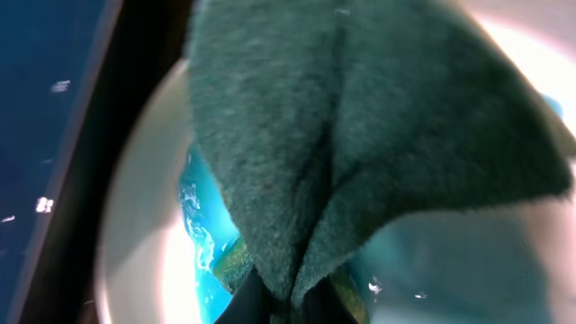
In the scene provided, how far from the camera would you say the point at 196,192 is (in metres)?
0.11

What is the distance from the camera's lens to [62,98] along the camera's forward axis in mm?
101

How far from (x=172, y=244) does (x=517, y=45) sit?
14.0 cm

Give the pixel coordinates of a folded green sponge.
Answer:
(360, 118)

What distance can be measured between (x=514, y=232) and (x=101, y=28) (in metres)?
0.16

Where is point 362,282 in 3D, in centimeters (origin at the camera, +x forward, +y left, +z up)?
(11.2, -2.8, -4.6)

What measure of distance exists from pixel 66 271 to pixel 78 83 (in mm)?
72

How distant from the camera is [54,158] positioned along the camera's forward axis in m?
0.10

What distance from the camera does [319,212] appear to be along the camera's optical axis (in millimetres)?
91

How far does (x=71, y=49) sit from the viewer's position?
9.8cm

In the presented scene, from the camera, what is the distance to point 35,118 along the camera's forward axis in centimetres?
10.2

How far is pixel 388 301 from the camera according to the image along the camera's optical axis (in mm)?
113

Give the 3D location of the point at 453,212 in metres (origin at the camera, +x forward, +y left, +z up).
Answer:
(0.107, -0.061, -0.018)

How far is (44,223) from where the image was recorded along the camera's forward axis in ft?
0.35

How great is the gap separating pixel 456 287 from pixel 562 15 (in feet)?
0.32
